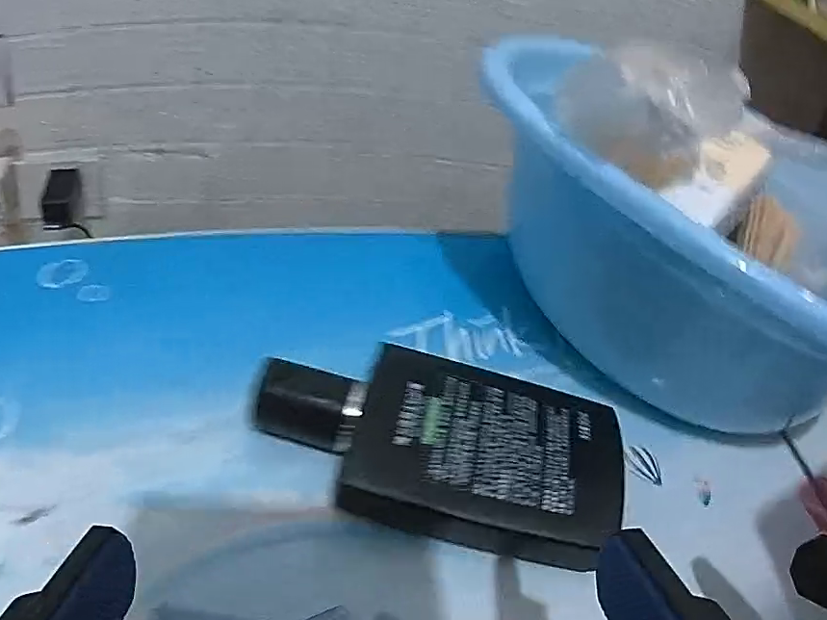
In real life, the black lotion bottle is about 11.7 cm long.
